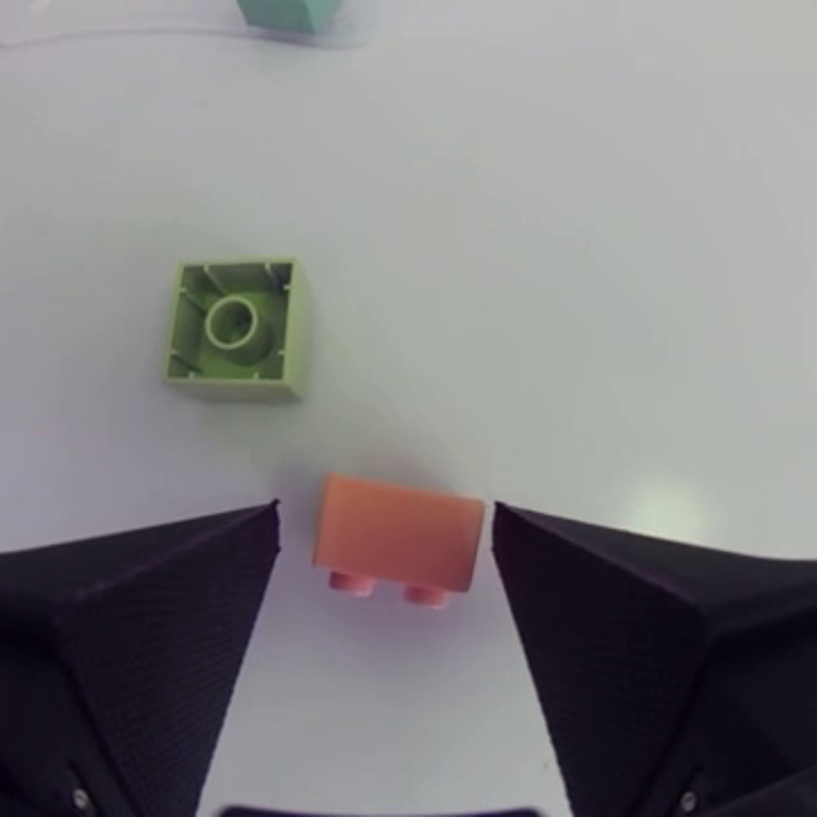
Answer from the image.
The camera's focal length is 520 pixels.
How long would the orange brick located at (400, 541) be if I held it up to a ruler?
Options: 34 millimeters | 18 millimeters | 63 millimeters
34 millimeters
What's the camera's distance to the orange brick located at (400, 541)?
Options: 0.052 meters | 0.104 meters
0.104 meters
